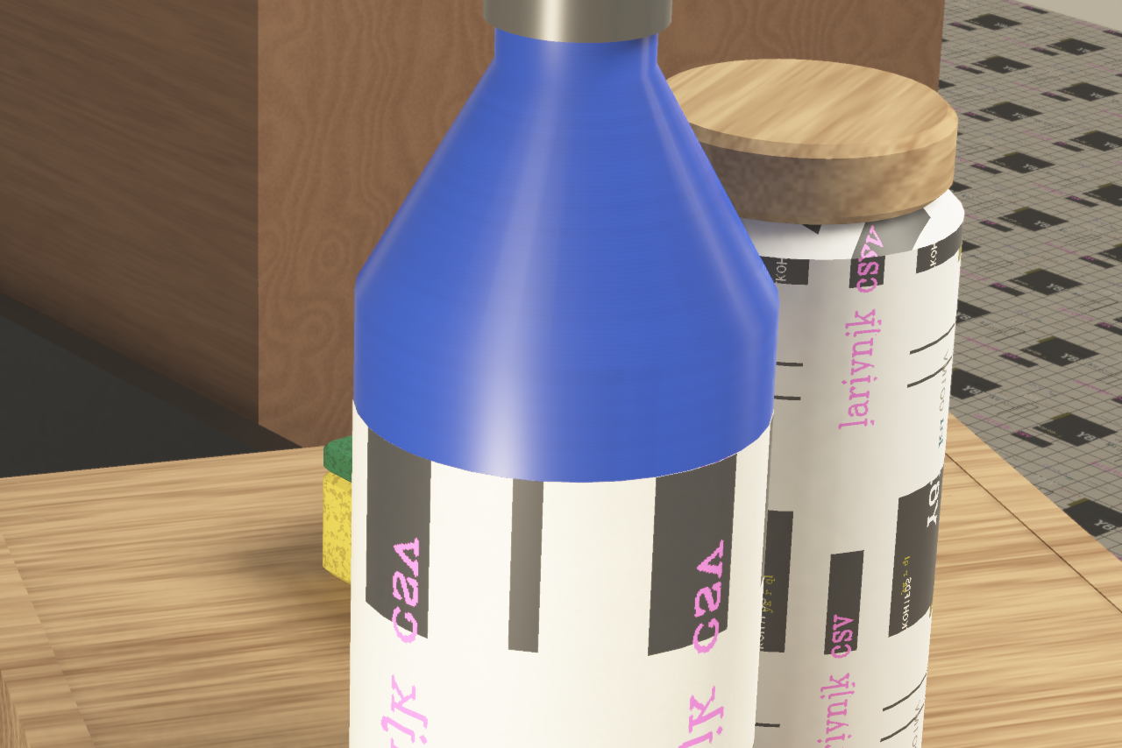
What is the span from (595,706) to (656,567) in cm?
2.5

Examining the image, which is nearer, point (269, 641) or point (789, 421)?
point (789, 421)

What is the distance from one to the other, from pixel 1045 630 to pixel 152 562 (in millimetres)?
202

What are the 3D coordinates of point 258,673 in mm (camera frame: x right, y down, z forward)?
(-65, 64, 716)

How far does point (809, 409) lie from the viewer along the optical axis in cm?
60.7

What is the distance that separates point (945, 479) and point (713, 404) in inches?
12.02

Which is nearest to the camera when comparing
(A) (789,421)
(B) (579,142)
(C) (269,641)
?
(B) (579,142)

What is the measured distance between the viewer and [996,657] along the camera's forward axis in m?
0.735

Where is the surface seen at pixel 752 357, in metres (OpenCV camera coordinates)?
(0.031, -0.003, 0.535)

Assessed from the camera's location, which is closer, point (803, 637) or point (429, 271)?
point (429, 271)

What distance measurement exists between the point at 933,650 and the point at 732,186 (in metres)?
0.176

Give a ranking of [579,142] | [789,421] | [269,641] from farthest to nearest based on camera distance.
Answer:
[269,641]
[789,421]
[579,142]

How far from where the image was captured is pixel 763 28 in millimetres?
1893

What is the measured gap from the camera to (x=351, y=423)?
1773 millimetres

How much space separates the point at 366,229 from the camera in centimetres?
174.0

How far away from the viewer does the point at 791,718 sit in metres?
0.630

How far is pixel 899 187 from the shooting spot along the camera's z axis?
0.599 m

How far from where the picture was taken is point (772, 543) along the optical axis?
2.023ft

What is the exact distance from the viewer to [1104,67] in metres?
6.118

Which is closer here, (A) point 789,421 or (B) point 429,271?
(B) point 429,271

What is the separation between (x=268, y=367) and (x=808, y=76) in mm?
1110

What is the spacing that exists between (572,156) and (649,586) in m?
0.070

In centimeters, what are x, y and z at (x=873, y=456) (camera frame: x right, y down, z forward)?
(5.7, 1.5, 61.4)
